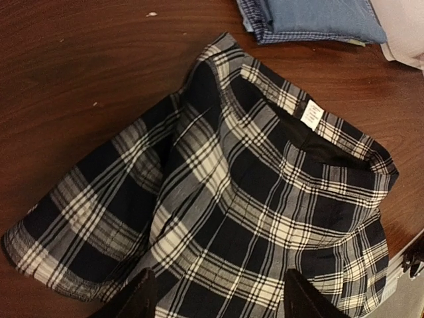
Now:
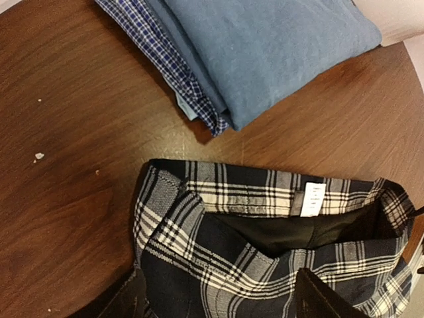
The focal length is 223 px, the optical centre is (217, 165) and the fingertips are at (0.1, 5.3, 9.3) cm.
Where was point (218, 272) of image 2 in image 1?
[234, 115]
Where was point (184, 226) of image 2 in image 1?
[229, 62]
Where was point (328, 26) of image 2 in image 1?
[341, 9]
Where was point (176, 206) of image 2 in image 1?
[230, 50]
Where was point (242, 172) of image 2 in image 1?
[269, 71]
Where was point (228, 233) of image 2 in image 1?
[250, 91]
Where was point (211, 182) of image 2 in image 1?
[248, 66]
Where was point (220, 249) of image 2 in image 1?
[241, 97]
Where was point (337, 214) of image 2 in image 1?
[329, 141]
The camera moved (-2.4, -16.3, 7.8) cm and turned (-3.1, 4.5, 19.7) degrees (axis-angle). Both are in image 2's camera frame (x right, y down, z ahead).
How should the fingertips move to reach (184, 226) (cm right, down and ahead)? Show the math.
Same point in image 1: (229, 62)
Lens distortion: too large to triangulate
Depth by eye ~ 14.4 cm
Right of the camera ~ -2.2 cm
Down from the camera ~ 4.1 cm
Offset = (right, down, depth) - fingertips = (-2.2, 4.1, 14.4) - (0.1, 5.3, 9.3) = (-2.3, -1.2, 5.1) cm
Between the fingers? no
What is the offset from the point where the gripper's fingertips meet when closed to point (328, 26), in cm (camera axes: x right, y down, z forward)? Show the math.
Same point in image 1: (341, 9)
Lens distortion: too large to triangulate
Depth by eye ~ 15.7 cm
Right of the camera ~ 10.0 cm
Down from the camera ~ -12.5 cm
Offset = (right, down, depth) - fingertips = (10.0, -12.5, 15.7) - (0.1, 5.3, 9.3) = (9.9, -17.8, 6.4) cm
Between the fingers? no
